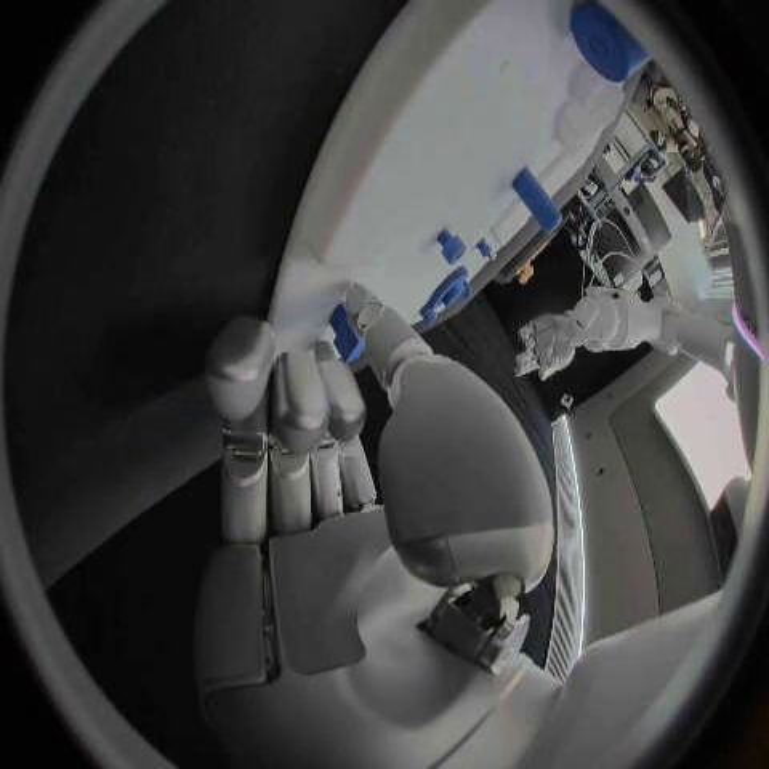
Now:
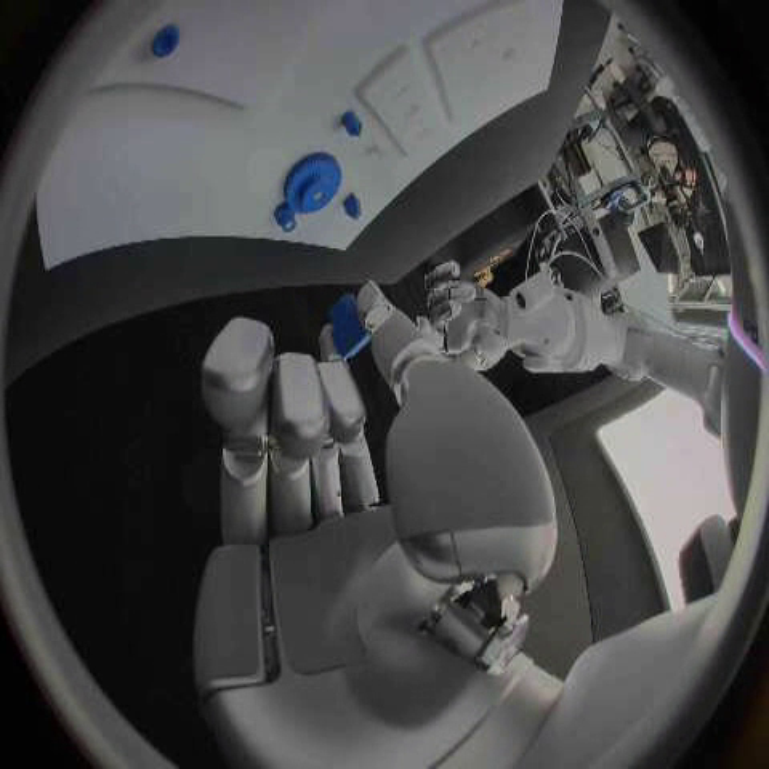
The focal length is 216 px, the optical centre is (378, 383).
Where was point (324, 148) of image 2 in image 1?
[461, 262]
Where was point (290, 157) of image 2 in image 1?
[443, 275]
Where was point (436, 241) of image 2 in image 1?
[496, 270]
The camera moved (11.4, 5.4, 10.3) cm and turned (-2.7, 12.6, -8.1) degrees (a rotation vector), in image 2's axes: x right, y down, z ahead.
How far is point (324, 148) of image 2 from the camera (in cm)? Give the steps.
In image 1: (461, 262)
Lens distortion: too large to triangulate
Depth by eye ≈ 14.9 cm
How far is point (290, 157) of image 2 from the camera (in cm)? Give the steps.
In image 1: (443, 275)
Lens distortion: too large to triangulate
Depth by eye ≈ 14.0 cm
